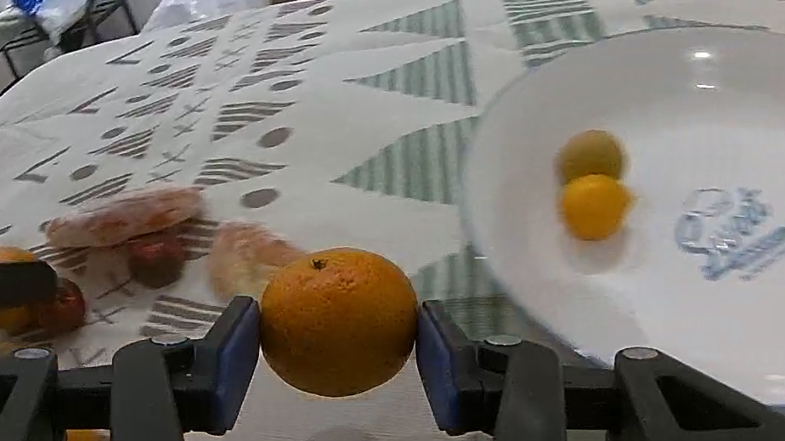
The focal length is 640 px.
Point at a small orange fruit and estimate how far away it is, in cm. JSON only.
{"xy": [339, 313], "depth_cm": 12.8}
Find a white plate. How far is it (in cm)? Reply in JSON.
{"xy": [769, 145], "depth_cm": 22.9}
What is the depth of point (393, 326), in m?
0.129
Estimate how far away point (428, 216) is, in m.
0.262
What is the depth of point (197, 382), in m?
0.093
